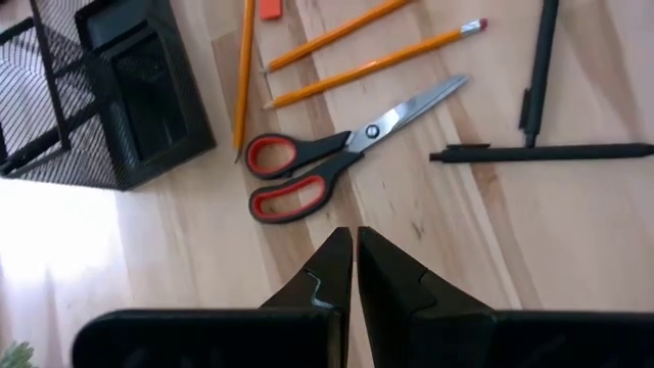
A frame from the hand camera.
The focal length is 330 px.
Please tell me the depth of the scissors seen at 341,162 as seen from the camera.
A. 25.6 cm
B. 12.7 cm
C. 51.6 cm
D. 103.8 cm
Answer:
A. 25.6 cm
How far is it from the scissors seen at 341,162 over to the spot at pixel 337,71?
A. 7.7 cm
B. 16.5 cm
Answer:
A. 7.7 cm
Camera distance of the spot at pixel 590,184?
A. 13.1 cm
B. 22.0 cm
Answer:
B. 22.0 cm
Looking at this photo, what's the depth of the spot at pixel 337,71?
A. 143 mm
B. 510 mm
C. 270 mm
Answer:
C. 270 mm
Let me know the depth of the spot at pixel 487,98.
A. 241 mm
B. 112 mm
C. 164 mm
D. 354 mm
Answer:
A. 241 mm
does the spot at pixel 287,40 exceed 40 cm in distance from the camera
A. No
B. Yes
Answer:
A. No
